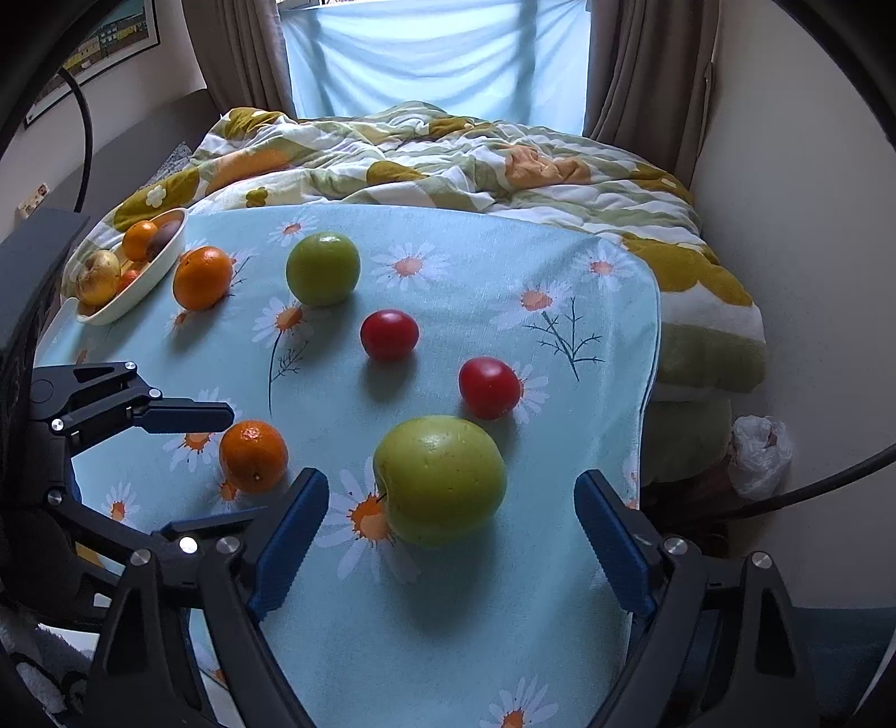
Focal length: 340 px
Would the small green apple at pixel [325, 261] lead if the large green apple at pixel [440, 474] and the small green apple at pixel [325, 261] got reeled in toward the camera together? no
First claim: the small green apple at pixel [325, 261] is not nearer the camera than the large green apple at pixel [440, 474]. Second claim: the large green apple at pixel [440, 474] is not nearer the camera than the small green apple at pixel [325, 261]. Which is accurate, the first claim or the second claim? the first claim
